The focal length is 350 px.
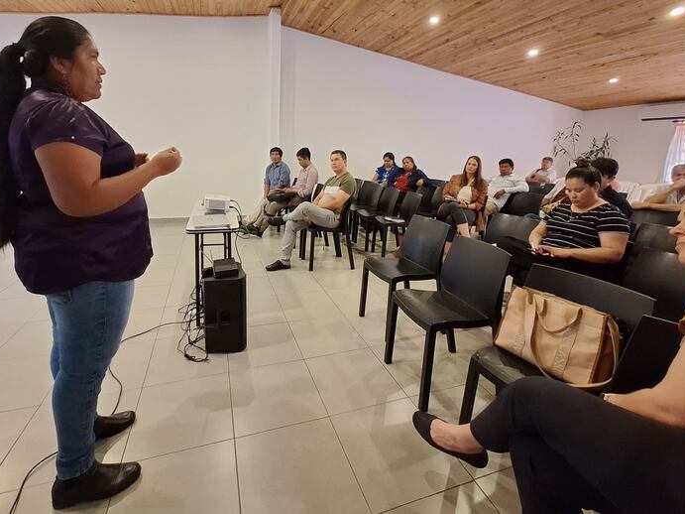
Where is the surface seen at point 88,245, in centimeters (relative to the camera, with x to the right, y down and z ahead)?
(-67, -3, 94)

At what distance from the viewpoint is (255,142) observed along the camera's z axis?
5.77 metres

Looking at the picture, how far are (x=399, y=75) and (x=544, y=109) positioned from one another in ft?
12.6

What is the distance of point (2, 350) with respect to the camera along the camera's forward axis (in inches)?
78.5

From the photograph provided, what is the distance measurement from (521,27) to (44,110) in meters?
5.21

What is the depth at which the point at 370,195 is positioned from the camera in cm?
472

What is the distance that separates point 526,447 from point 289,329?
1.69 m

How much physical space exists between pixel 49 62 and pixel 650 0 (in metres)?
4.95

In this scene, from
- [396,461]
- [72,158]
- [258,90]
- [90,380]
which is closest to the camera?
[72,158]

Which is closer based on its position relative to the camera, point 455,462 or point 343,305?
point 455,462

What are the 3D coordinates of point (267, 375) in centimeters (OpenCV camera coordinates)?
(-40, 63, 186)

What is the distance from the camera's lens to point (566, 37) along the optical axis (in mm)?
4425

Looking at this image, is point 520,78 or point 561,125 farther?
point 561,125

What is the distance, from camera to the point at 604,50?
185 inches

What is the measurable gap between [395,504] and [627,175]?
9.58 meters

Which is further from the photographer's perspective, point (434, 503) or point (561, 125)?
point (561, 125)

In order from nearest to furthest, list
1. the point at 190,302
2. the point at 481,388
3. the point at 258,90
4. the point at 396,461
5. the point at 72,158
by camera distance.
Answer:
the point at 72,158, the point at 396,461, the point at 481,388, the point at 190,302, the point at 258,90

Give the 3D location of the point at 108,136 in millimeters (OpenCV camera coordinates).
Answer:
(-622, -320, 945)

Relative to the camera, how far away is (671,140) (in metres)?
6.94

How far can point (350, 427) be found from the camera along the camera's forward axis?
1.52m

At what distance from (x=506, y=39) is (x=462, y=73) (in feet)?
6.58

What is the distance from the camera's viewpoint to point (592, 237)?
191 centimetres

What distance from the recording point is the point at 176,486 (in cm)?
123
